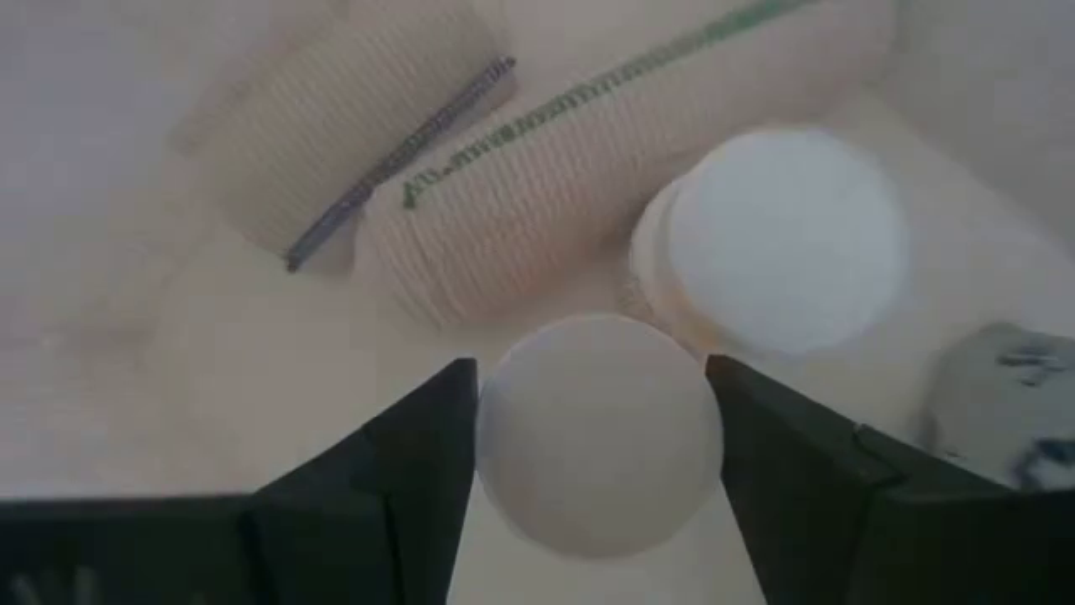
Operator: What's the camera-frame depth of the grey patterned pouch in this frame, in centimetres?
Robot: 15.7
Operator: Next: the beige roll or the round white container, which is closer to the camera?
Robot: round white container
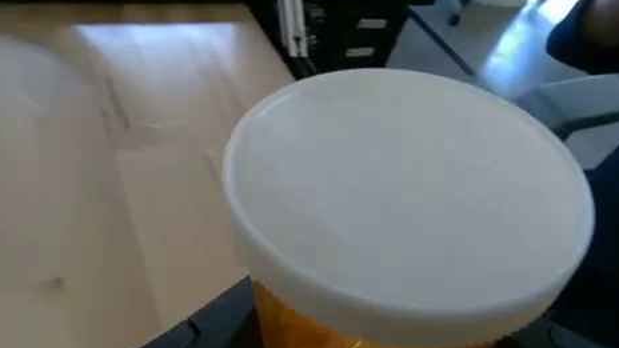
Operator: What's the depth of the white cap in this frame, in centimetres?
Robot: 6.0
